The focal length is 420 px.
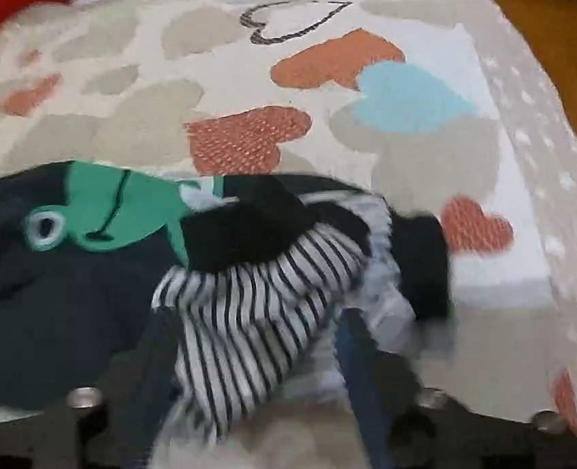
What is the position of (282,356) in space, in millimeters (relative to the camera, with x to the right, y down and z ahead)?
(-2, 40, 134)

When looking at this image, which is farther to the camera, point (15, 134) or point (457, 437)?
point (15, 134)

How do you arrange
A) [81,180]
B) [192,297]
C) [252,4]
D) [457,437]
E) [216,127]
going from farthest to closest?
1. [252,4]
2. [216,127]
3. [81,180]
4. [192,297]
5. [457,437]

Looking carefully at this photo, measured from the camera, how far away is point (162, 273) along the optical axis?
0.197 meters

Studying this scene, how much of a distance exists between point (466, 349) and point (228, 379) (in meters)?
0.102

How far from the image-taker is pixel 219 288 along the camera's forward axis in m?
0.136

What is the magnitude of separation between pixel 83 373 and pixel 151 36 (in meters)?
0.393

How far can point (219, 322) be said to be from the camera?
0.441 ft

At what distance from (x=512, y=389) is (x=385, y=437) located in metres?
0.111

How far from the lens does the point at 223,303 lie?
0.134 m

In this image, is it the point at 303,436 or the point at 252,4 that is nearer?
the point at 303,436

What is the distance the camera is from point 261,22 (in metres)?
0.397

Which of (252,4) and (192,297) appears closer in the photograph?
(192,297)

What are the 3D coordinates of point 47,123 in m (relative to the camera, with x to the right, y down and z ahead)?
(-0.223, -0.101, 0.330)

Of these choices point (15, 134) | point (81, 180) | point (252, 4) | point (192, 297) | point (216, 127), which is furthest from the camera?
point (252, 4)

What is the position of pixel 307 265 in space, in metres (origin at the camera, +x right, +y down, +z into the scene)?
(0.006, 0.010, 0.138)

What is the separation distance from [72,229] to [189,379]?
0.446 feet

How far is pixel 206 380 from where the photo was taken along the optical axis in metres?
0.133

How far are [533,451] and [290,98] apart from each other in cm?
27.7

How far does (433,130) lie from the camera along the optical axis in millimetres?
255

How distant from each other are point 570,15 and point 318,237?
240.8 centimetres

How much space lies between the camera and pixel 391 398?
0.079m

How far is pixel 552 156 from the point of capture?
9.31 inches
